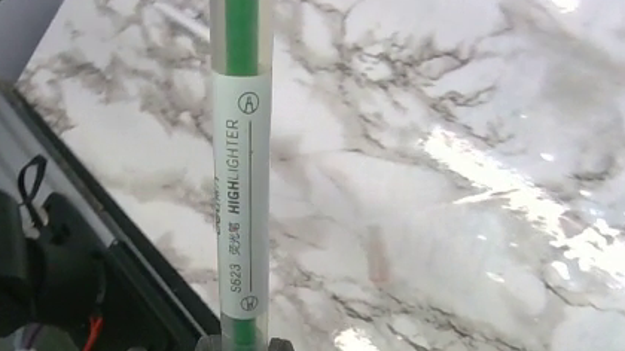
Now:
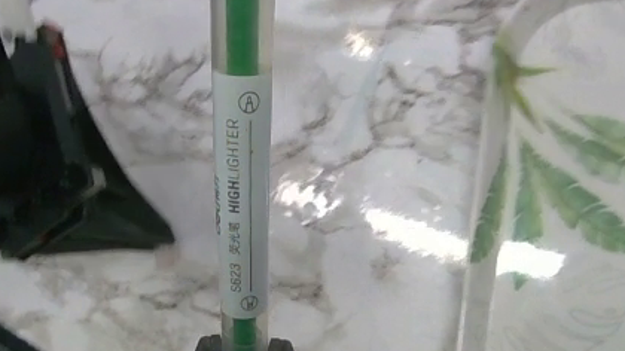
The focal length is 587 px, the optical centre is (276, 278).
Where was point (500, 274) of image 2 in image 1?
out of view
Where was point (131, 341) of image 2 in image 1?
[312, 338]
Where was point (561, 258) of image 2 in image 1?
out of view
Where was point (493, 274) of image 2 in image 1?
out of view
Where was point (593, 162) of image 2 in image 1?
out of view
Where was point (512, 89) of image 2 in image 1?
out of view
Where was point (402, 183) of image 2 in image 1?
out of view
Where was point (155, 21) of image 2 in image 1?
out of view
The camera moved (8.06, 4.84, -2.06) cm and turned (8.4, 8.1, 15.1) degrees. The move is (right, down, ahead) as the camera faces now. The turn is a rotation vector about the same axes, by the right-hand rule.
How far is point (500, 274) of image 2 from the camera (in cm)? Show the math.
Match in image 1: out of view, so can't triangulate
Depth ≈ 27.8 cm
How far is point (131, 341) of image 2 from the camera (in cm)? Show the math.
Match in image 1: (312, 338)
Lens distortion: small
Without the rotation = (312, 338) rotated by (-8.4, -8.1, -15.1) degrees = (256, 425)
Shift in x = 256 - 131 = 125 px
Pixels from centre = 256 - 276 = -20 px
Depth = (focal length * move right - pixels from centre * move ahead) / shift = (587 * 8.06 - (-20) * (-2.06)) / 125 = (4731.22 - 41.2) / 125 = 4690.02 / 125 = 37.5 cm
